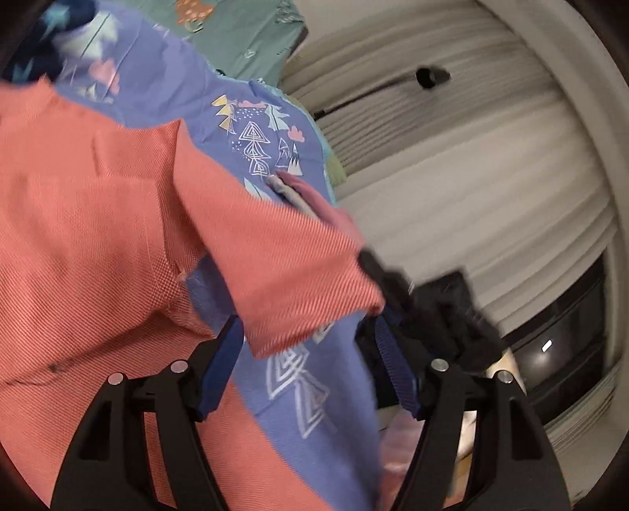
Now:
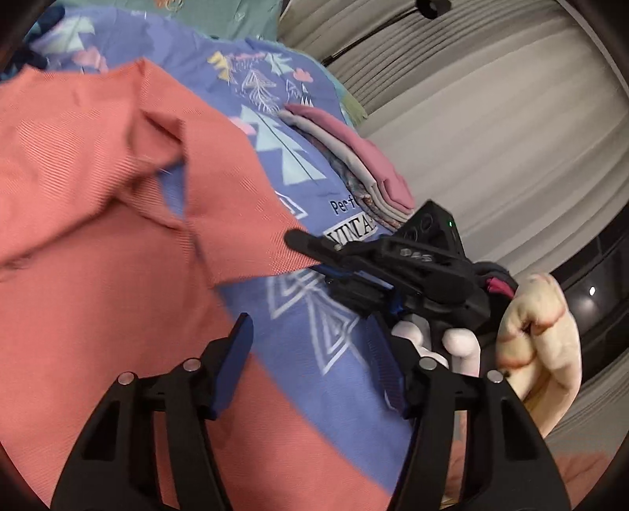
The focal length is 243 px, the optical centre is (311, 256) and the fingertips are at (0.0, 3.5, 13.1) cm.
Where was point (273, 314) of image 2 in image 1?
[269, 394]
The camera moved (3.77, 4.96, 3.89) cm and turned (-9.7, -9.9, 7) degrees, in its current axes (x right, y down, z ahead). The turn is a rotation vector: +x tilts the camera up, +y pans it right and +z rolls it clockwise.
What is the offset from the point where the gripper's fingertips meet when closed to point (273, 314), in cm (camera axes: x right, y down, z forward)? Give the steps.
Same point in image 1: (269, 394)
Lens distortion: significant, but it mostly cancels in the depth
With the camera's turn undone = (269, 394) rotated by (9.7, 9.9, -7) degrees = (326, 344)
Disparity in x = 326 - 273 = 53 px
Pixels from centre = 326 - 311 = 15 px
Depth = (focal length * move right - pixels from centre * move ahead) / disparity = (243 * 3.77 - 15 * 3.89) / 53 = (916.11 - 58.35) / 53 = 857.76 / 53 = 16.2 cm
Right of the camera = (x - centre x) * depth / focal length = (273 - 311) * 16.2 / 243 = -2.5 cm
Down from the camera = (y - centre y) * depth / focal length = (314 - 256) * 16.2 / 243 = 3.9 cm
Offset = (right, down, depth) - fingertips = (-2.5, 3.9, 16.2) - (0.0, 3.5, 13.1) = (-2.5, 0.4, 3.1) cm
Would closing now pinch that exact spot? no
